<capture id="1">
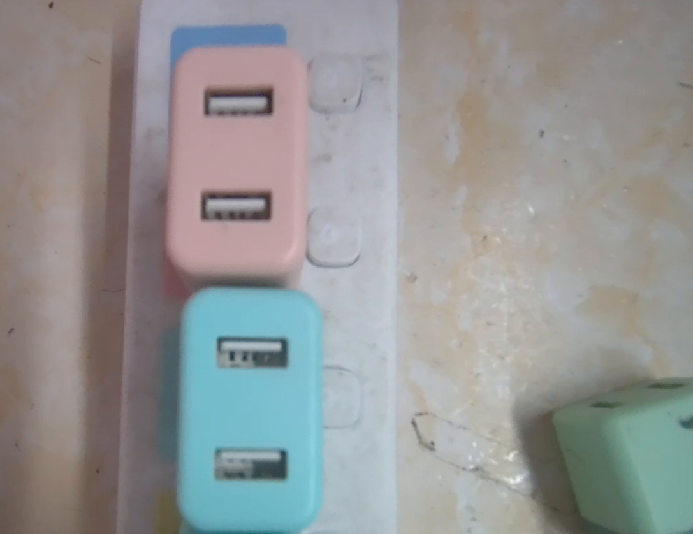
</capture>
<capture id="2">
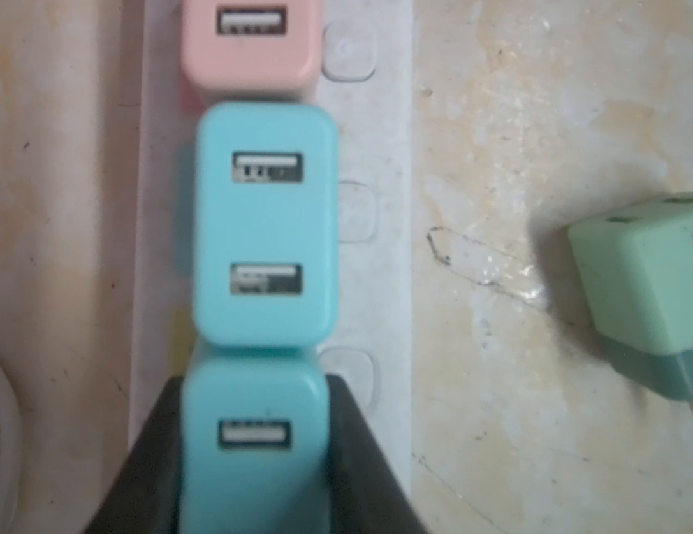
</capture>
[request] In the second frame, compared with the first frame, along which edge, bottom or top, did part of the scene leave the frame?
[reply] top
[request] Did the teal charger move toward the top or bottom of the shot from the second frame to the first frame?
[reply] bottom
